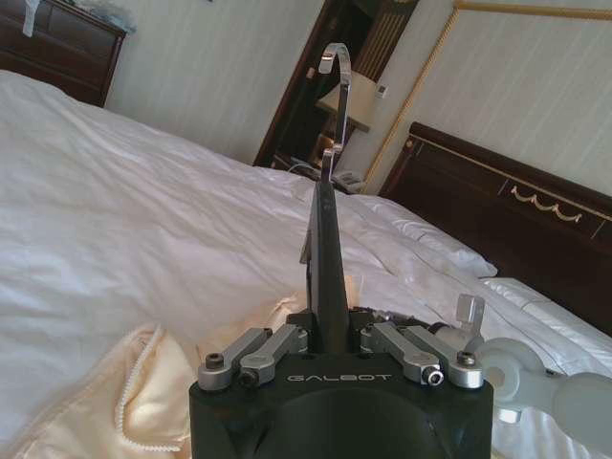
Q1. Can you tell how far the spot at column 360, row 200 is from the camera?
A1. It's 2.15 m away.

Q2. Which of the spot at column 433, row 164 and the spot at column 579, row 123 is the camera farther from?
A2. The farther one is the spot at column 433, row 164.

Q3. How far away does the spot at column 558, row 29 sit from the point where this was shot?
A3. That's 1.99 m.

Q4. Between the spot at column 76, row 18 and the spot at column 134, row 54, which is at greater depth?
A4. The spot at column 134, row 54 lies farther out.

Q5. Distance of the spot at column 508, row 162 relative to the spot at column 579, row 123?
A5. roughly 0.35 m

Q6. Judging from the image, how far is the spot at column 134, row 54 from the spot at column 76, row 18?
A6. My estimate is 0.69 m.

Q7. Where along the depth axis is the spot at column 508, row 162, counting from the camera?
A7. I'd say 2.03 m.

